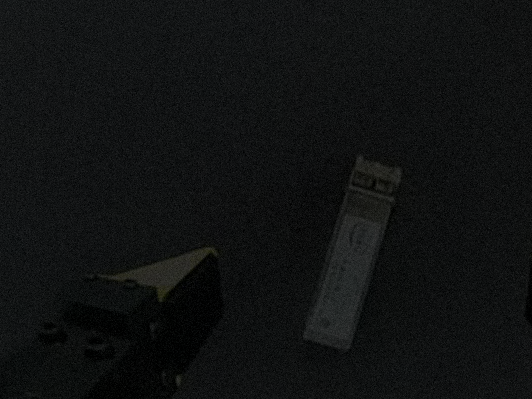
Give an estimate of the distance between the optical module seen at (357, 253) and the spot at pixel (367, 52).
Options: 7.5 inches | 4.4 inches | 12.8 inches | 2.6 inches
2.6 inches
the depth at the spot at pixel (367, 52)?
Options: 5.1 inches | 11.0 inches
5.1 inches
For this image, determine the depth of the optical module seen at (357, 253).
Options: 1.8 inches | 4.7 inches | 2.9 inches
4.7 inches
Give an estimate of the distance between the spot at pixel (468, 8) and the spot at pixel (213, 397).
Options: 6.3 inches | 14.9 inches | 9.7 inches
6.3 inches
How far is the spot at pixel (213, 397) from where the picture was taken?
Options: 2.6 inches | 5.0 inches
5.0 inches
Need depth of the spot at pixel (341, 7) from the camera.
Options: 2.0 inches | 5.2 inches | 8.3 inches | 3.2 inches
5.2 inches
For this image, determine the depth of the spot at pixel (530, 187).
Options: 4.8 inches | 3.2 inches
4.8 inches
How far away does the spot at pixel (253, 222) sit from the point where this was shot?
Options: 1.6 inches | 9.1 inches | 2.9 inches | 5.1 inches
5.1 inches
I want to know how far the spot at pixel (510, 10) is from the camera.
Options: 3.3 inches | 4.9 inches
4.9 inches
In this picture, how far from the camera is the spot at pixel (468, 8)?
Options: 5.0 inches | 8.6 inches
5.0 inches
